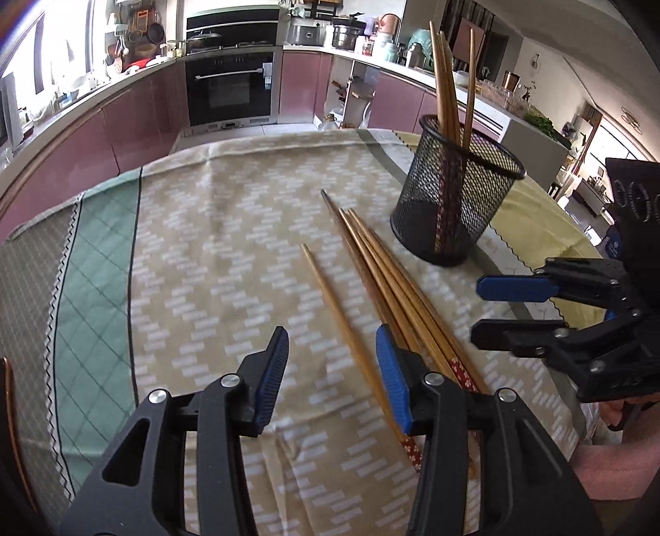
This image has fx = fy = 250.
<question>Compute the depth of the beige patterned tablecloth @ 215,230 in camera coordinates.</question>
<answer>18.3 cm</answer>
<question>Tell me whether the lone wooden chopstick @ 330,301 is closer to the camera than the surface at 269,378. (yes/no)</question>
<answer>no</answer>
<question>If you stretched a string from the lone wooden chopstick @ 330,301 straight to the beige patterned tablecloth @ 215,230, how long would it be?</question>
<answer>10.6 cm</answer>
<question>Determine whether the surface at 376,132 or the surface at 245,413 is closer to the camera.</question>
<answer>the surface at 245,413</answer>
